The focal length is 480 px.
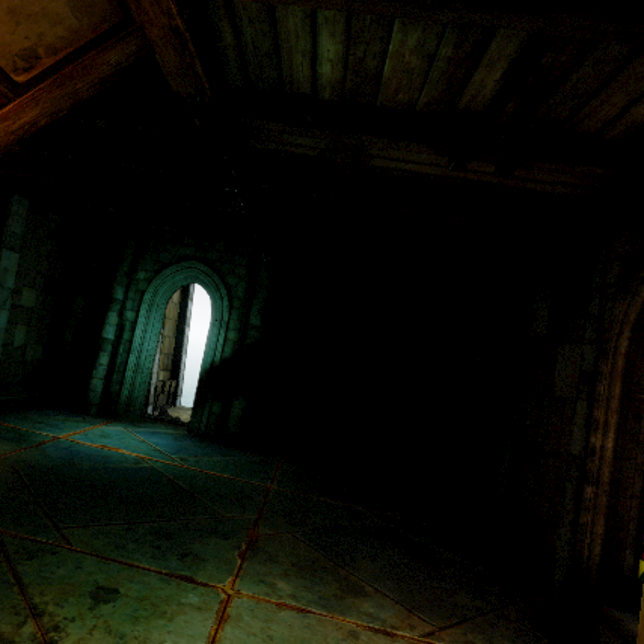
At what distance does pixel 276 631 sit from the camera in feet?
15.0

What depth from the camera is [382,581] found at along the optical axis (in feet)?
20.4

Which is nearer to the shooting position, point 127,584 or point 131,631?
point 131,631

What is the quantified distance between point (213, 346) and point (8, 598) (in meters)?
8.42

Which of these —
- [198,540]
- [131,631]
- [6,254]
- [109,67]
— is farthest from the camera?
[6,254]

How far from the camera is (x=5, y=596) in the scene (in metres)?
4.01

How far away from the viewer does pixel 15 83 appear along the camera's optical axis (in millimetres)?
3169

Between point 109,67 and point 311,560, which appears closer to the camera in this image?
point 109,67

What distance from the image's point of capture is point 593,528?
232 inches

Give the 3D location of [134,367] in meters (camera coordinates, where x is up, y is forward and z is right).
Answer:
(-1.14, 12.03, -4.87)

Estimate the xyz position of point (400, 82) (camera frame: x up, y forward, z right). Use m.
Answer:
(2.14, 4.27, 0.67)

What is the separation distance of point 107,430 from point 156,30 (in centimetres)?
931

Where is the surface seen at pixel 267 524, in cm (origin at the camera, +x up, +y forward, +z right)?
(-295, 721, -85)

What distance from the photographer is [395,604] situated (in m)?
5.72

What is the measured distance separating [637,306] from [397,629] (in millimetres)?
4305

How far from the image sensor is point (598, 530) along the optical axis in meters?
5.78

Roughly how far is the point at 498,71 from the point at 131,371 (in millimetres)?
10788

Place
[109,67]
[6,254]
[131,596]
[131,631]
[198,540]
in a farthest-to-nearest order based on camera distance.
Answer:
[6,254]
[198,540]
[131,596]
[131,631]
[109,67]

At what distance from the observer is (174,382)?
67.7 ft

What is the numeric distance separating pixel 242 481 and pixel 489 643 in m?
4.89

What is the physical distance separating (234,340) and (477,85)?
9037mm

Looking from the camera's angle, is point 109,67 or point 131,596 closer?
point 109,67

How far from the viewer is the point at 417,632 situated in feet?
17.1
